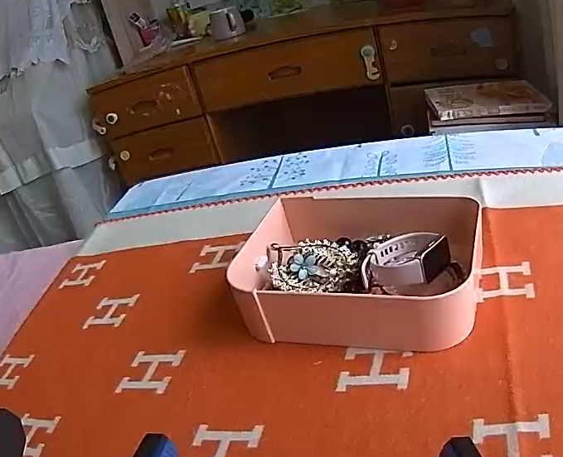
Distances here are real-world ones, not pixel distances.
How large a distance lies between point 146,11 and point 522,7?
127.1 centimetres

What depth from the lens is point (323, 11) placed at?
1.535m

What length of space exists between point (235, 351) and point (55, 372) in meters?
0.176

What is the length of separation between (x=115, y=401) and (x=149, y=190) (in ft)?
1.337

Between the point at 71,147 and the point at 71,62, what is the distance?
28.4cm

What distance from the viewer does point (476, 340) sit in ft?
1.039

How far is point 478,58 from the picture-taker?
1.157 meters

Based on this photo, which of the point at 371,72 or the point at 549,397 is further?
the point at 371,72

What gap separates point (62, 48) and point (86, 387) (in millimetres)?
1395

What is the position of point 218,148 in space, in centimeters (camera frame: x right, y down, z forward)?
(-18.1, -23.4, 146.0)

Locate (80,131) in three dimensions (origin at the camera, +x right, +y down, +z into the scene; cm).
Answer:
(-63.5, -32.8, 151.7)

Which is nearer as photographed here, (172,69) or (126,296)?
(126,296)

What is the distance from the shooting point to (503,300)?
34.1 cm

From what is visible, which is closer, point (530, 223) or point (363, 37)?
point (530, 223)

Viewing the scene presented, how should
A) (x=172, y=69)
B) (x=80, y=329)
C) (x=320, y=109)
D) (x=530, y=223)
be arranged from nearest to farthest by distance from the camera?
(x=530, y=223), (x=80, y=329), (x=172, y=69), (x=320, y=109)

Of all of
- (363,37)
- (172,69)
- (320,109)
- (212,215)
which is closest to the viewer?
(212,215)

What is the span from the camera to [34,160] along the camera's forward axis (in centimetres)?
147.2

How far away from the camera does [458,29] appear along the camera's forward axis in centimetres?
113.3

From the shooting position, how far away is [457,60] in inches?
46.19

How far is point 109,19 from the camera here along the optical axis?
1.558 meters

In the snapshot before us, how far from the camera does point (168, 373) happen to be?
369 mm

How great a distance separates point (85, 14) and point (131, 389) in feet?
5.042

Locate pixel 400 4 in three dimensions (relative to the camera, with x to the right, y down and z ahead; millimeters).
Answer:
(311, -625, 1274)
